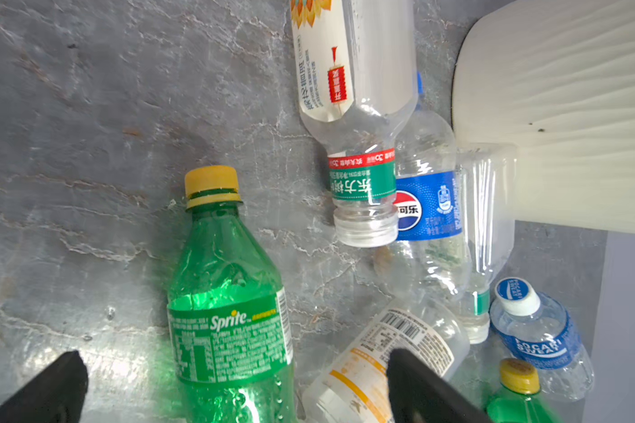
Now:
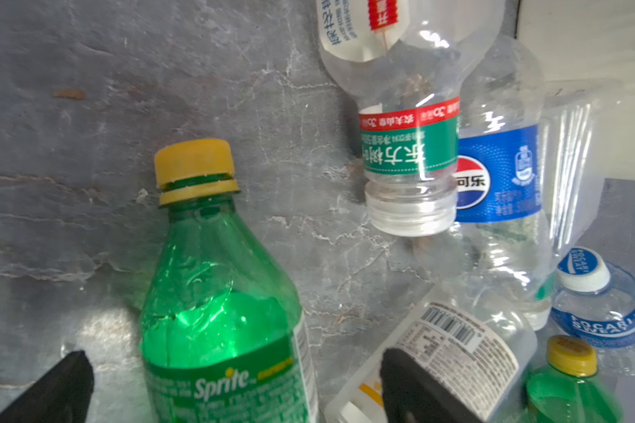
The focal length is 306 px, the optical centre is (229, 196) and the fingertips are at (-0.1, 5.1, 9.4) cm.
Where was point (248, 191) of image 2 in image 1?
[247, 208]
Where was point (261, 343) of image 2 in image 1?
[256, 296]
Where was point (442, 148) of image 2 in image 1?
[383, 182]
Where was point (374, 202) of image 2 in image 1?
[339, 222]
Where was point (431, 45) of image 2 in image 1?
[369, 114]
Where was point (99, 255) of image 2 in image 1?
[140, 244]
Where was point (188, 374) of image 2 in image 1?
[206, 313]
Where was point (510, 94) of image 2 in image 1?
[430, 148]
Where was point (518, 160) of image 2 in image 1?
[440, 195]
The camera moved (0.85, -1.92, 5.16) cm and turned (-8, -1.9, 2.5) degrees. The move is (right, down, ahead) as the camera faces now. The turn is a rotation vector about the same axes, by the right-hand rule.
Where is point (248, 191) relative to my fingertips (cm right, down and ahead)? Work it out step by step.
In image 1: (247, 208)
Lens distortion: small
With the camera's turn undone = (247, 208) rotated by (8, 1.9, -2.5) degrees = (257, 164)
Parallax in y = 164 - 191 = -27 px
Pixels from centre = 164 - 196 = -32 px
Depth = (focal length × move down - pixels from centre × move ahead) / parallax = (306 × (-1.92) - (-32) × 5.16) / (-27) = (-587.52 - (-165.12)) / (-27) = -422.4 / (-27) = 15.6 cm
Right of the camera = (x - centre x) × depth / focal length = (248 - 229) × 15.6 / 306 = 1.0 cm
Down from the camera = (y - centre y) × depth / focal length = (191 - 196) × 15.6 / 306 = -0.3 cm
From the fingertips = (right, down, depth) - fingertips = (1.0, -0.3, 15.6) - (-0.1, 5.1, 9.4) = (1.1, -5.4, 6.2) cm
Between the fingers? no
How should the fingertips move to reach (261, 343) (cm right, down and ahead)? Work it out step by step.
In image 1: (256, 296)
Lens distortion: small
With the camera's turn undone = (256, 296) rotated by (8, 1.9, -2.5) degrees = (268, 249)
Parallax in y = 249 - 343 = -94 px
Pixels from centre = 249 - 196 = 53 px
Depth = (focal length × move down - pixels from centre × move ahead) / parallax = (306 × (-1.92) - 53 × 5.16) / (-94) = (-587.52 - 273.48) / (-94) = -861 / (-94) = 9.2 cm
Right of the camera ≈ 1.0 cm
Down from the camera ≈ 4.1 cm
From the fingertips = (right, down, depth) - fingertips = (1.0, 4.1, 9.2) - (-0.1, 5.1, 9.4) = (1.1, -1.0, -0.2) cm
Between the fingers? yes
